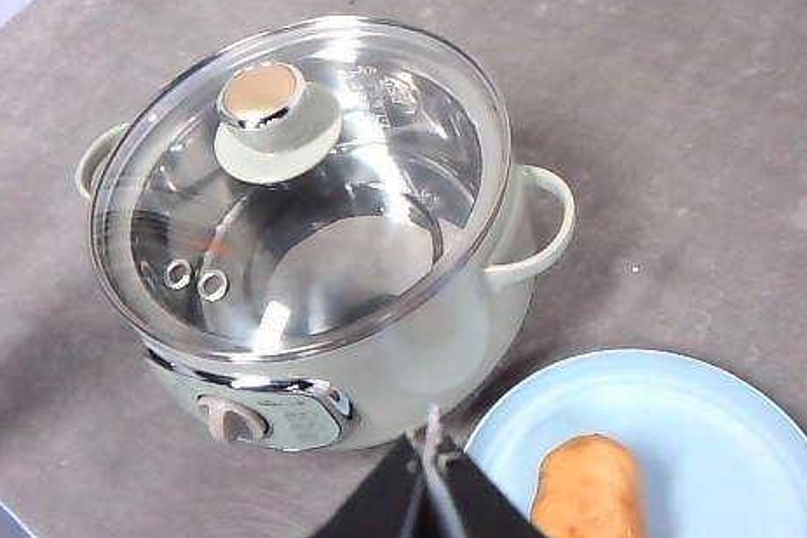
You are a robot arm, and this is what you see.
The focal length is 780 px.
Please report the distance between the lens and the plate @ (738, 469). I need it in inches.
Approximately 17.0 in

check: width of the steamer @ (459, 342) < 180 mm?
Nope

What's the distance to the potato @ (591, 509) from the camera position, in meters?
Approximately 0.387 m

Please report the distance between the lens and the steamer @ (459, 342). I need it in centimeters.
Approximately 42.5 cm

